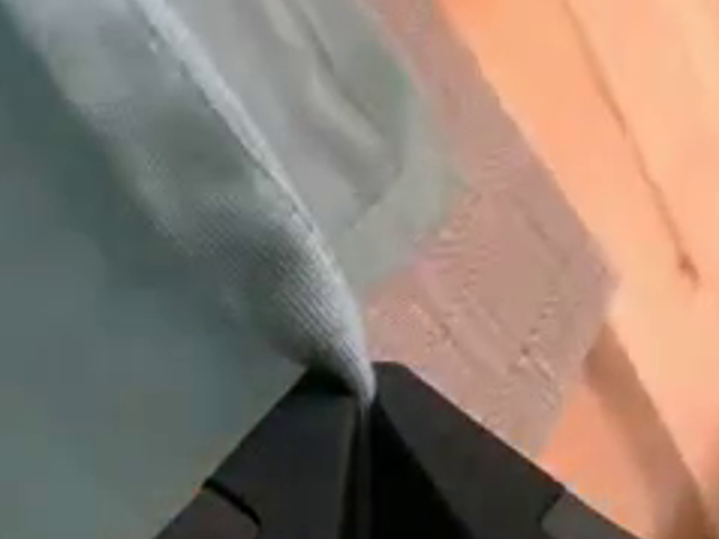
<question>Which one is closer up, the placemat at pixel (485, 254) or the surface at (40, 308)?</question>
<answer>That's the surface at (40, 308).</answer>
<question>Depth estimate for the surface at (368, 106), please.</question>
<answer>Close to 20.6 cm.</answer>
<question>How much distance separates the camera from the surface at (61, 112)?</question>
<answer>Roughly 15.5 cm.</answer>
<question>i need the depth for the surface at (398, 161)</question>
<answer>21.0 cm from the camera.</answer>
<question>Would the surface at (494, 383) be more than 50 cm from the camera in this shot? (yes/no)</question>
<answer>no</answer>
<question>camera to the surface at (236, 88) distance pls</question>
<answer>It's 18.1 cm away.</answer>
